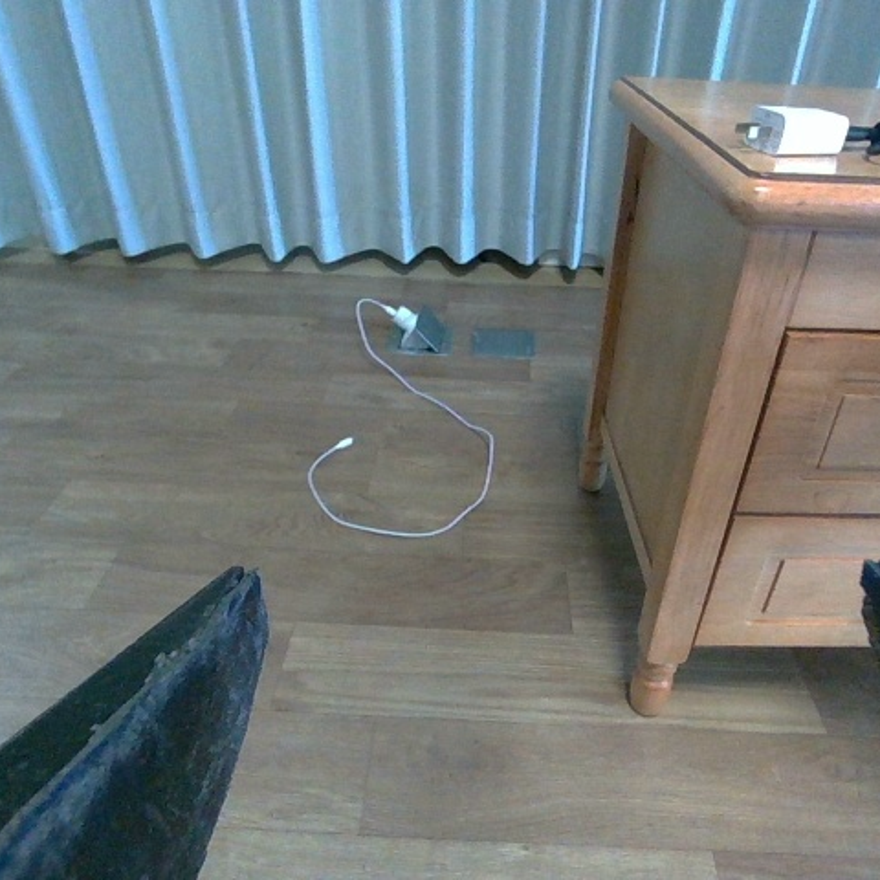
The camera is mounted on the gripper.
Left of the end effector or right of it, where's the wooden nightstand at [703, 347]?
Going by the photo, right.

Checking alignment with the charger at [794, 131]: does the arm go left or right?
Right, that's it.

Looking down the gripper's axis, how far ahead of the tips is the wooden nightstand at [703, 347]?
The wooden nightstand at [703, 347] is 40.4 cm ahead.

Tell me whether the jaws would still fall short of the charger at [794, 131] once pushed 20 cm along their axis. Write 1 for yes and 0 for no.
1

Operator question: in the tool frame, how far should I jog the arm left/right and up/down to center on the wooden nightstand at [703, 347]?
You'd move 14.8 cm to the right and 12.5 cm down.

